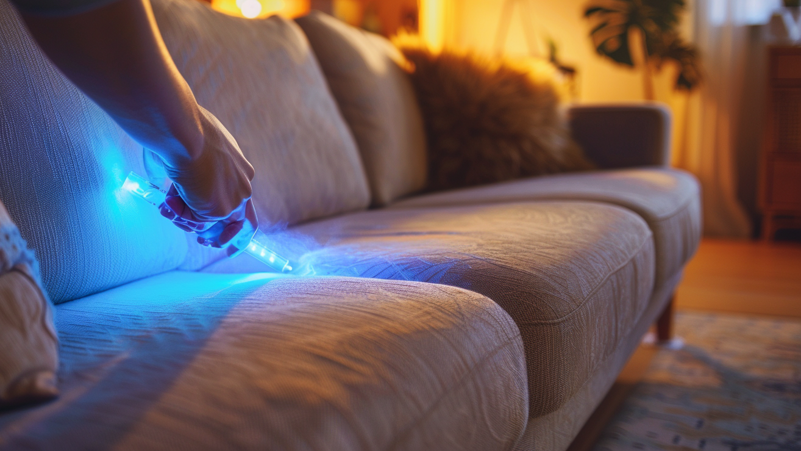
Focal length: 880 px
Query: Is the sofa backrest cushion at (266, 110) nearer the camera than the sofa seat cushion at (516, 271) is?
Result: No
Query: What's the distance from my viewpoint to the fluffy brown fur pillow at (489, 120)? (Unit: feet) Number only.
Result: 6.9
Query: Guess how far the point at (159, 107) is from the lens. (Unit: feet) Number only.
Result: 2.8
